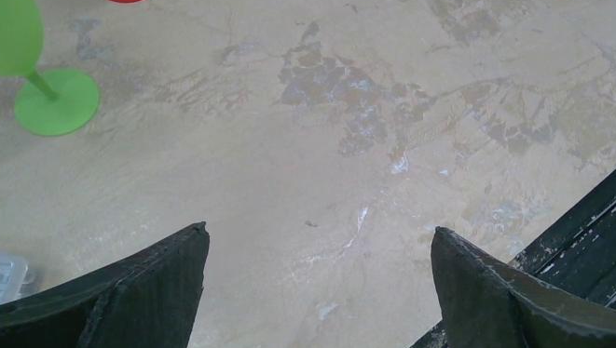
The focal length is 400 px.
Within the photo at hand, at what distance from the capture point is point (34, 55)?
1.072ft

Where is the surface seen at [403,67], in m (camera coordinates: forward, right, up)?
(0.452, 0.111, 0.123)

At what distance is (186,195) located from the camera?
1.261 feet

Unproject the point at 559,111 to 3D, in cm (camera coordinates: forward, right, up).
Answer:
(44.6, 29.7, 7.4)

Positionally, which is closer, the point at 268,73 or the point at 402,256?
the point at 402,256

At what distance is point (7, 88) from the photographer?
1.351 feet

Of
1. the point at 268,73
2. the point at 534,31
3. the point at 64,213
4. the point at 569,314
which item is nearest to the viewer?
the point at 569,314

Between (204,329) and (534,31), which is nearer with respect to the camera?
(204,329)

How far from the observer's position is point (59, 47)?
432 mm

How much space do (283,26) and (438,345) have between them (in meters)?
0.372

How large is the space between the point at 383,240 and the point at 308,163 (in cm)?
10.6

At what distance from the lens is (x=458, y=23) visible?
0.482 meters

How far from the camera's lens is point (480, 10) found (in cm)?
49.2

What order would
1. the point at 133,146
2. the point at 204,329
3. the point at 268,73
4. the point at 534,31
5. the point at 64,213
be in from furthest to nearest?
the point at 534,31 → the point at 268,73 → the point at 133,146 → the point at 64,213 → the point at 204,329

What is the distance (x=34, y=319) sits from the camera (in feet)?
0.223

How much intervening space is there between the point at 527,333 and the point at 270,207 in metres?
0.323

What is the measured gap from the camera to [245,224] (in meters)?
0.378

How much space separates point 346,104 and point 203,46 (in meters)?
0.168

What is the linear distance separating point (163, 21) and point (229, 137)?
0.161 metres

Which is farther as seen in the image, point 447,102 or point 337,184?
point 447,102

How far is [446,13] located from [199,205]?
373mm

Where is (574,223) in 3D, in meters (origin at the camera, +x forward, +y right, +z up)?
(0.400, 0.283, -0.053)

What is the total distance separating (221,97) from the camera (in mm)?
424
